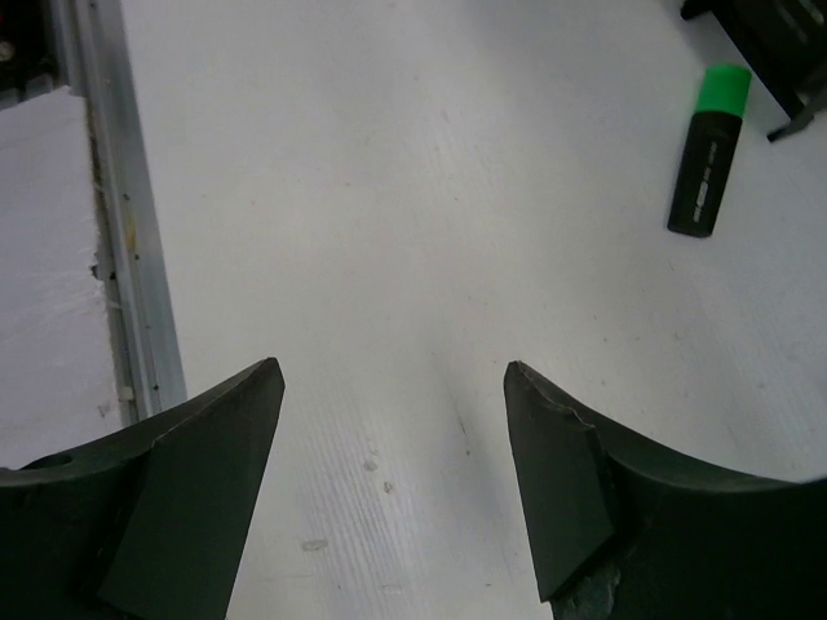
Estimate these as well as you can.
[INFO] forward gap from the fingertips along the gripper's axis to the green highlighter (millimeters): 181
